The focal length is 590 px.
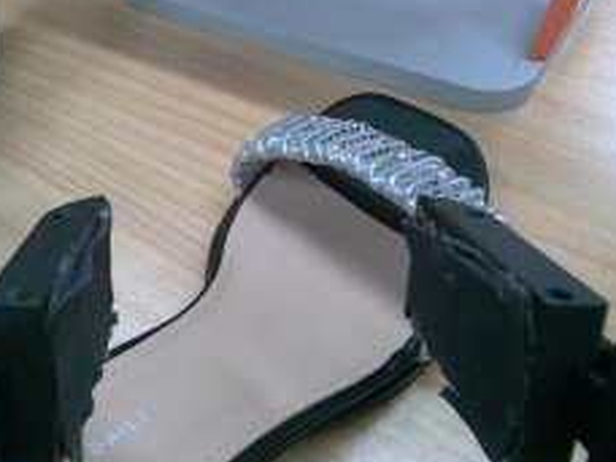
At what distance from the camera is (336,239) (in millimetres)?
204

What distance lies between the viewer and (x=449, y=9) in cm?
30.7

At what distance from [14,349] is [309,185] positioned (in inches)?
6.26

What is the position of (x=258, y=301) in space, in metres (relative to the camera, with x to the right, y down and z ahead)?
(-0.016, 0.022, 0.183)

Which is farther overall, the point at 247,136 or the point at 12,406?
the point at 247,136

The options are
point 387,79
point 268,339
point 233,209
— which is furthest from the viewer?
point 387,79

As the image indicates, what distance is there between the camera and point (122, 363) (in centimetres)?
14.9

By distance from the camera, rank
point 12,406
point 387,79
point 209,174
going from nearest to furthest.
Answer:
1. point 12,406
2. point 209,174
3. point 387,79

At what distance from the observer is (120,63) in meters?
0.301

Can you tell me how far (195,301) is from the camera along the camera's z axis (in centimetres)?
17.7

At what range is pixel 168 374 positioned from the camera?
0.490 ft

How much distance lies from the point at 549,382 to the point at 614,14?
29.3 cm

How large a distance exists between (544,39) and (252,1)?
0.481 feet

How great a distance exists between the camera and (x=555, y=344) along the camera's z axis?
0.248ft

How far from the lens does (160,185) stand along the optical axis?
244 mm

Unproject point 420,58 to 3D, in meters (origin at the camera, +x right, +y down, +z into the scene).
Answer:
(0.050, -0.080, 0.280)

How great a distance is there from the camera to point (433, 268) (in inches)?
3.83

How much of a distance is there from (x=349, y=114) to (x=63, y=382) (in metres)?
0.186

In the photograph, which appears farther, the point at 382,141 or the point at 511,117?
the point at 511,117

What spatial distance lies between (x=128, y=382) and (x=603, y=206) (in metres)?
0.182

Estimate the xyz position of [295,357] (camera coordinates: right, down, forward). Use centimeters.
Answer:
(-0.4, 3.5, 16.7)

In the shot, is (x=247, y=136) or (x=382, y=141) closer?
(x=382, y=141)
